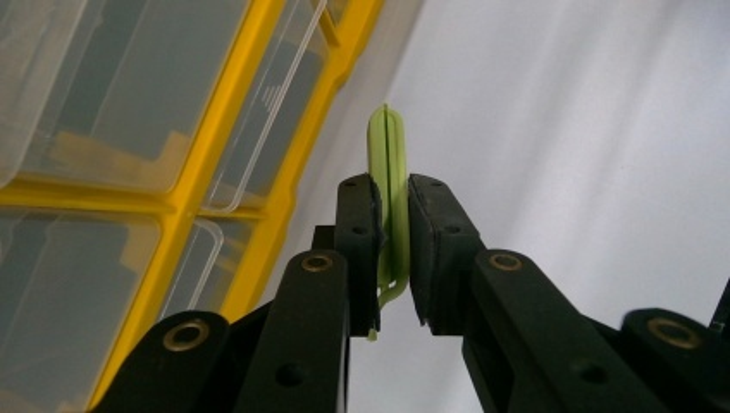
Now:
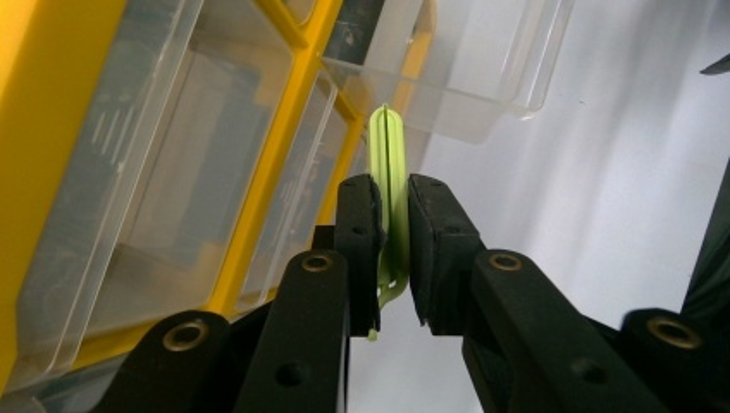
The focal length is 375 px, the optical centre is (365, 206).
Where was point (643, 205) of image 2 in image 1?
[690, 140]
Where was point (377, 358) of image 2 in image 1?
hidden
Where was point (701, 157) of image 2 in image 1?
out of view
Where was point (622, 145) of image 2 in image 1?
[669, 57]
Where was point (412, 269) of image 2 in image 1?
on the gripper
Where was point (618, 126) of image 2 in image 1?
[667, 31]
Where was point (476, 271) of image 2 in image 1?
on the gripper
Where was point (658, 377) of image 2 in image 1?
on the gripper
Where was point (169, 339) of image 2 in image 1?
on the gripper
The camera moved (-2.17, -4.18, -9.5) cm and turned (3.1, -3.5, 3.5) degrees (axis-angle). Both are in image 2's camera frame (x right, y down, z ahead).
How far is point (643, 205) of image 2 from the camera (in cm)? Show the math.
In image 1: (690, 140)
Lens distortion: small
Corrected for the turn = (690, 140) rotated by (-3.1, 3.5, -3.5) degrees = (725, 136)
Disparity in x = 725 - 643 = 82 px
Pixels from centre = 725 - 365 = 360 px
Depth = (focal length * move right - pixels from centre * move ahead) / disparity = (375 * (-2.17) - 360 * (-9.5)) / 82 = (-813.75 - (-3420)) / 82 = 2606.25 / 82 = 31.8 cm
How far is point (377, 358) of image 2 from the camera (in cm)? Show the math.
In image 1: hidden, so can't triangulate
Depth ~ 35.1 cm
